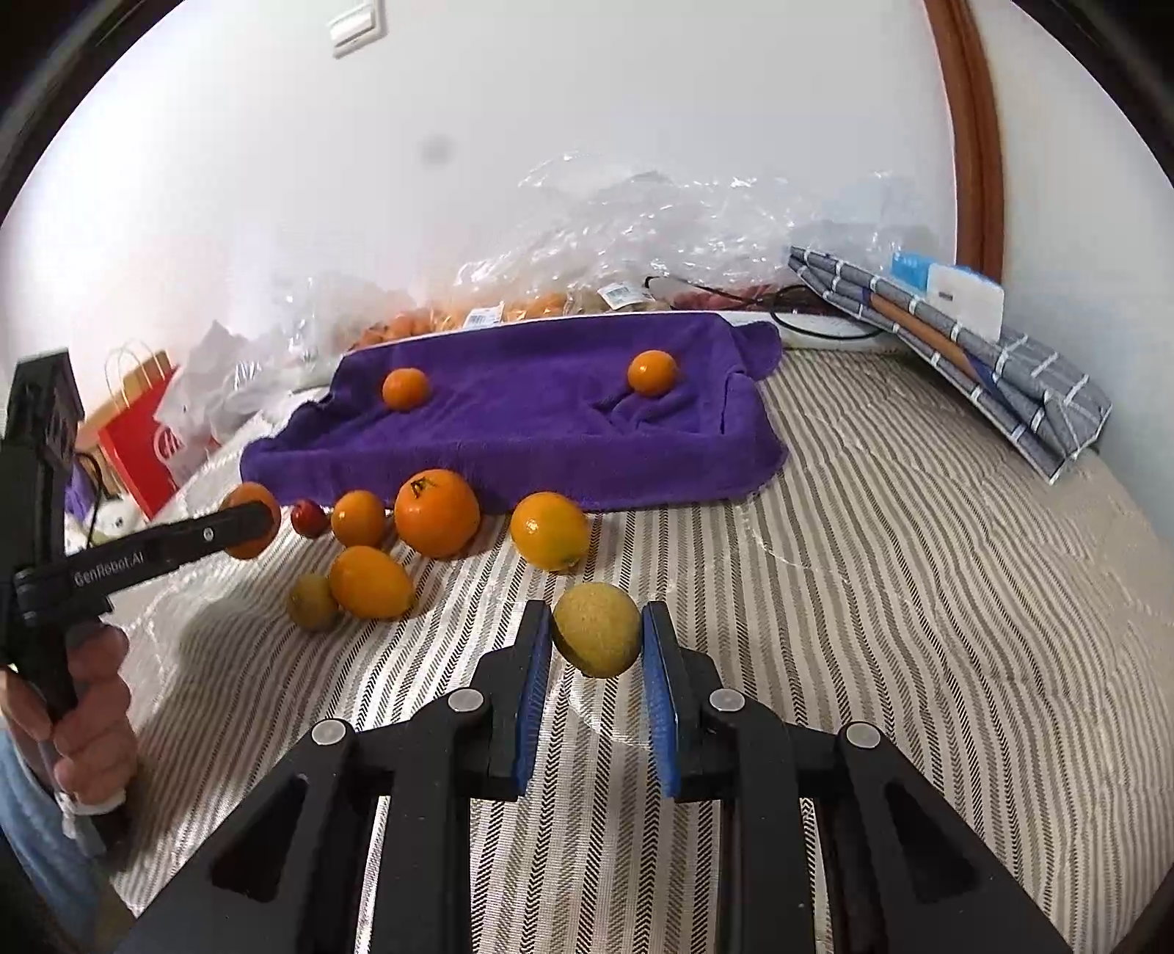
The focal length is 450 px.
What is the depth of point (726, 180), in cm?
42.2
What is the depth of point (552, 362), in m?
0.374
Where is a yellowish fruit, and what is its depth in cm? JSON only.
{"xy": [368, 584], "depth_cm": 17.3}
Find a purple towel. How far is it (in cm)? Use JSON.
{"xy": [532, 405], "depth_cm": 31.6}
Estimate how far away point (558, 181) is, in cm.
44.6
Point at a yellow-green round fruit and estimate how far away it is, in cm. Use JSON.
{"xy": [596, 617], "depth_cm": 10.9}
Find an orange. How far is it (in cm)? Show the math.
Pixel: (438, 511)
Opposite edges: (406, 542), (466, 482)
Size in the image = sqrt((466 - 406)^2 + (542 - 482)^2) = 85 px
Real size: about 4.0 cm
Distance = focal length * real size / size in the image = 450 * 4.0 / 85 = 21.2 cm
